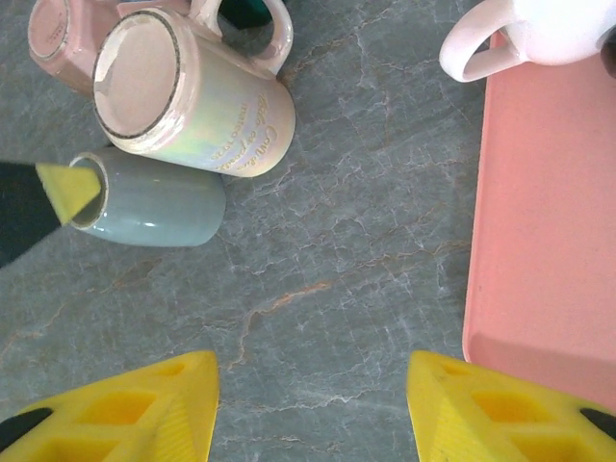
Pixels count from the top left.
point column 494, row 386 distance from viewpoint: 7.1 cm
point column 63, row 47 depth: 24.8 cm
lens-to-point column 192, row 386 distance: 7.4 cm
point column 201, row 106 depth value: 20.8 cm
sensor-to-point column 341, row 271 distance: 28.1 cm
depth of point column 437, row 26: 25.3 cm
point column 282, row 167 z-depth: 30.3 cm
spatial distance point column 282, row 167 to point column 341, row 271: 9.6 cm
